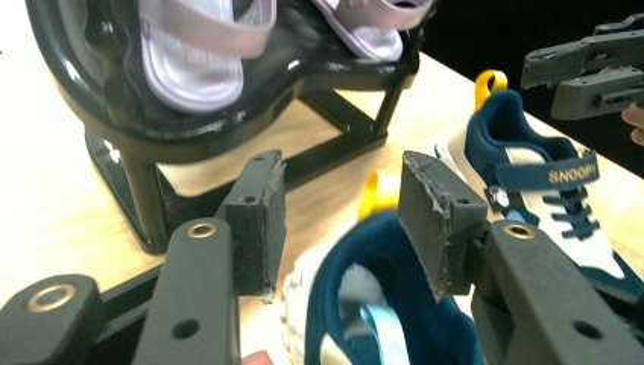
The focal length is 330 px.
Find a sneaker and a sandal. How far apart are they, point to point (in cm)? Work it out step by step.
Sneaker: at (365, 317), depth ≈ 16.7 cm
Sandal: at (195, 41), depth ≈ 14.7 cm
Gap across the image ≈ 15.4 cm
Depth gap = 16.7 − 14.7 = 2.0 cm
Total distance = √(gap across the image² + depth gap²) = √(15.4² + 2.0²) = 15.5 cm
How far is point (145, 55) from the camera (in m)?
0.161
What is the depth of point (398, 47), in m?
0.280
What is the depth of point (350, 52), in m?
0.263
